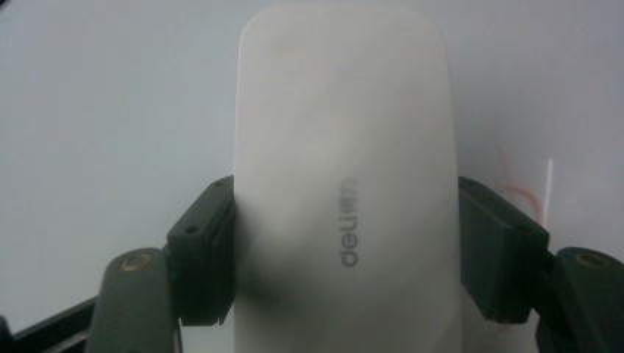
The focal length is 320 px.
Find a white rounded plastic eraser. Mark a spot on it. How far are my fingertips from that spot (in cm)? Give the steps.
Where the fingertips would meet: pixel (339, 197), depth ~ 11.4 cm
White rounded plastic eraser: pixel (345, 169), depth ~ 8.6 cm
Ahead = object depth - fingertip depth = 8.6 - 11.4 = -2.8 cm
Right of the fingertips ~ -0.1 cm
Down from the fingertips ~ -0.9 cm
Total distance = sqrt(ahead**2 + right**2 + down**2) = sqrt((-2.8)**2 + (-0.1)**2 + (-0.9)**2) = 2.9 cm
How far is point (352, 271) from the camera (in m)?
0.083
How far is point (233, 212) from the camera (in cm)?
8.5
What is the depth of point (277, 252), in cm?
8.4
